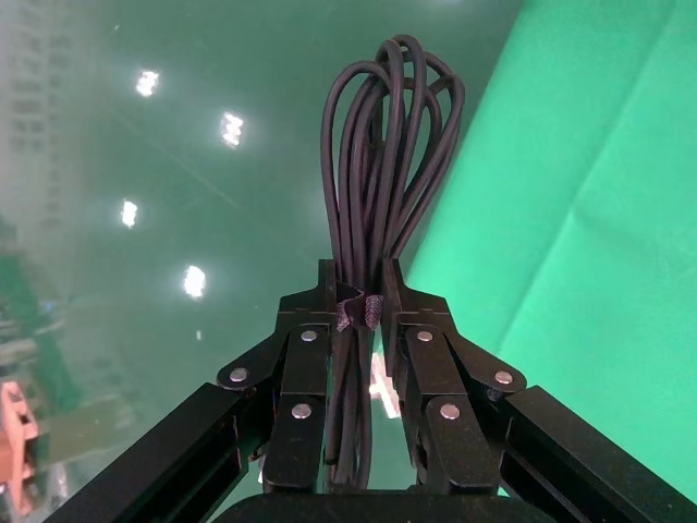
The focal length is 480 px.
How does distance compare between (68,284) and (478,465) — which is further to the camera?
(68,284)

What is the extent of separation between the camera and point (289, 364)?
0.356 ft

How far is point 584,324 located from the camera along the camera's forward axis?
1.300 feet

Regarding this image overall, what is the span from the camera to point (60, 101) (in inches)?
38.82

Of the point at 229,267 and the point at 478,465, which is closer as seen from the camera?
the point at 478,465

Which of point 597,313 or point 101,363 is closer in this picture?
point 597,313

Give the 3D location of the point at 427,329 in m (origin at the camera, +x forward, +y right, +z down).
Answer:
(0.125, 0.021, 0.018)

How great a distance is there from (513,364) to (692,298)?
5.84 inches

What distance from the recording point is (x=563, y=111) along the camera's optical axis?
386 millimetres

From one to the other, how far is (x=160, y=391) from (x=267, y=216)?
0.46 m

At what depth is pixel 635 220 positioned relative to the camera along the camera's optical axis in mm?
365

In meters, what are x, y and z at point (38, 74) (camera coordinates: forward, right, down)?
(1.041, -0.698, -0.421)

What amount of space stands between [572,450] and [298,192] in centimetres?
51.5

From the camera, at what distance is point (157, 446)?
0.09m

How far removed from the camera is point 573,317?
1.316 ft

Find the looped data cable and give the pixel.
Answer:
[391,141]

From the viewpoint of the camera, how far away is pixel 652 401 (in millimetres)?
372

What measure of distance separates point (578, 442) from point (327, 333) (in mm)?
61
